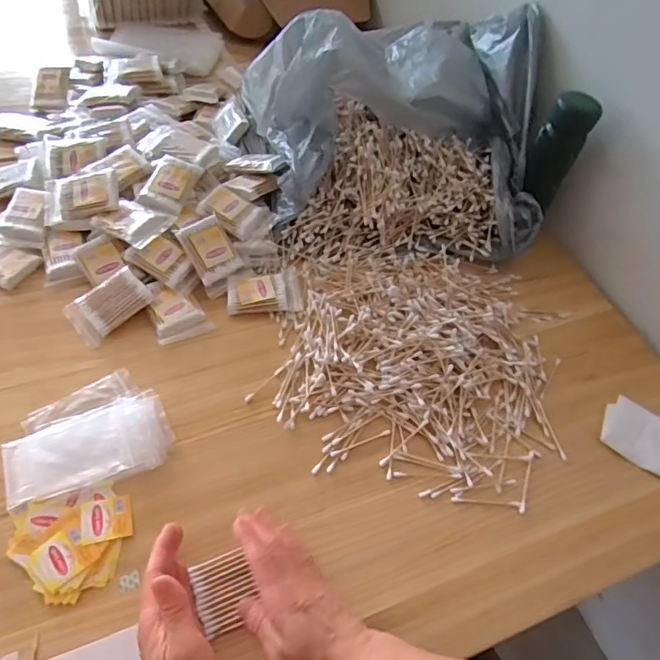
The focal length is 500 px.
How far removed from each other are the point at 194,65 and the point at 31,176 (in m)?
0.35

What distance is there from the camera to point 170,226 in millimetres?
590

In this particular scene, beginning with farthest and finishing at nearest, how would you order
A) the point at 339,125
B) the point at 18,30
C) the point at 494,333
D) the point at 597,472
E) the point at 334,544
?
the point at 18,30 → the point at 339,125 → the point at 494,333 → the point at 597,472 → the point at 334,544

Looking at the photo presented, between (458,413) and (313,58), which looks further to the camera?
(313,58)

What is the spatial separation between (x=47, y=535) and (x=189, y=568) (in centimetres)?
12.6

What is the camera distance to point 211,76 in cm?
88.1

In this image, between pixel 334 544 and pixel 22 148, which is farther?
pixel 22 148

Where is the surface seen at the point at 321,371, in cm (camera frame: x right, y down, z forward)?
(-0.9, 4.5, 53.5)

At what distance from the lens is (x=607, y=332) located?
0.59 metres

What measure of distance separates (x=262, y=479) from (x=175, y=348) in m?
0.18

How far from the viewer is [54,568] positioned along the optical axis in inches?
16.24

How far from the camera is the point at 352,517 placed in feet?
1.54

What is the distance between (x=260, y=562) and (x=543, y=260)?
51.2cm

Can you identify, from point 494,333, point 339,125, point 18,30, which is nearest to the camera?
point 494,333

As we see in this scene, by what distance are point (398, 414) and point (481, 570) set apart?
161 millimetres

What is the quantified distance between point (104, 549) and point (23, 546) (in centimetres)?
6.8

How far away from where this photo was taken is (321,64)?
607 millimetres

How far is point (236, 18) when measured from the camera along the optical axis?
0.92 m

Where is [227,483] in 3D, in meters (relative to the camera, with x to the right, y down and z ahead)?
(-0.098, 0.147, 0.478)

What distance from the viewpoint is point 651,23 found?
1.941ft

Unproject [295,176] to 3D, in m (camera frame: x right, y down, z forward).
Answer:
(-0.039, -0.175, 0.574)

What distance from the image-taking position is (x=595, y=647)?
78.2 cm
